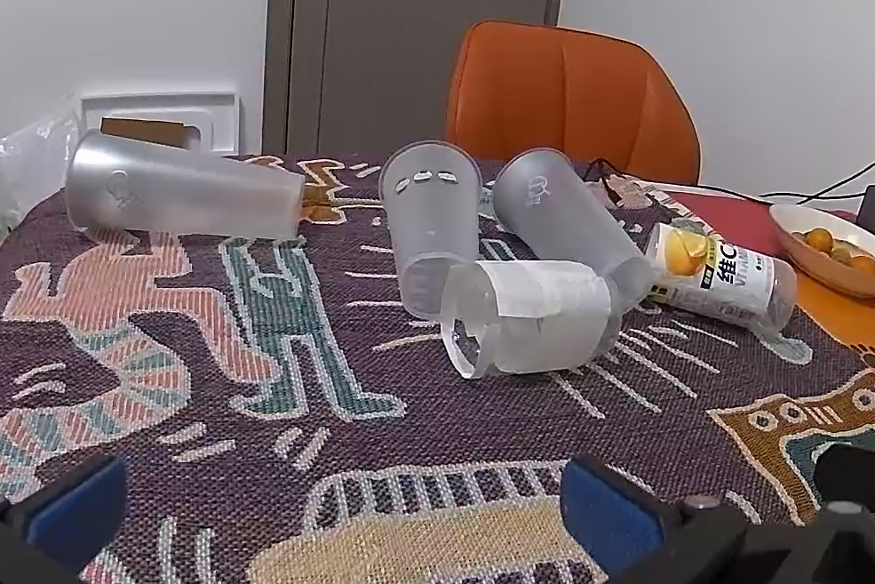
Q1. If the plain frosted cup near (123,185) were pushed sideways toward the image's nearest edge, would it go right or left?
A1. left

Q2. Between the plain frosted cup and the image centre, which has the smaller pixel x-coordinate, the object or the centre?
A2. the object

